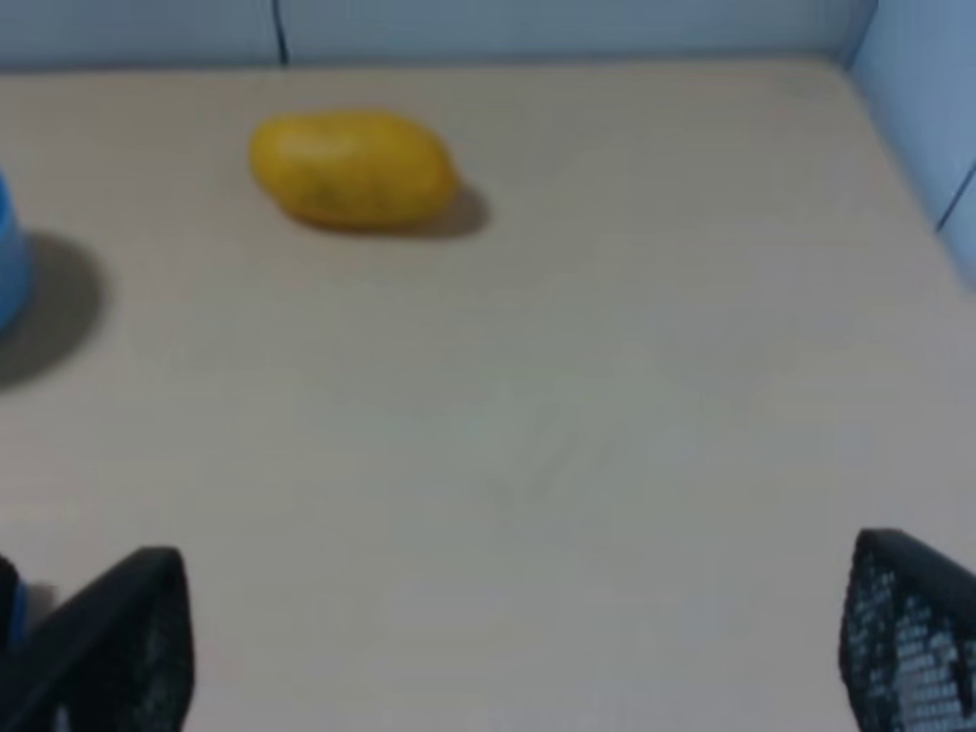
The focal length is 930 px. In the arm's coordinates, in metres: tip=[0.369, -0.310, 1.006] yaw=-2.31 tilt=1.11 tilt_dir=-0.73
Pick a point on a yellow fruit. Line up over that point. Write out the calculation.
Yellow fruit: pixel (354, 170)
Going straight down, the gripper lands: below the picture
Gap right in the picture ≈ -0.069 m
Gap up in the picture ≈ 0.359 m
Picture right, in the arm's axes = (cos(yaw), sin(yaw)) = (cos(-2.31), sin(-2.31)) = (-0.674, -0.739)
Picture up, in the arm's axes = (-sin(yaw), cos(yaw)) = (0.739, -0.674)
Move = gap right × picture right + gap up × picture up = -0.069 × (-0.674, -0.739) + 0.359 × (0.739, -0.674) = (0.312, -0.191) m
New position = tip + move = (0.369, -0.310) + (0.312, -0.191) = (0.681, -0.501) m
Distance to move = √(0.312² + (-0.191)²) = 0.366 m
Lined up before the move (within 0.02 m)? 0.366 ≥ 0.02, so no
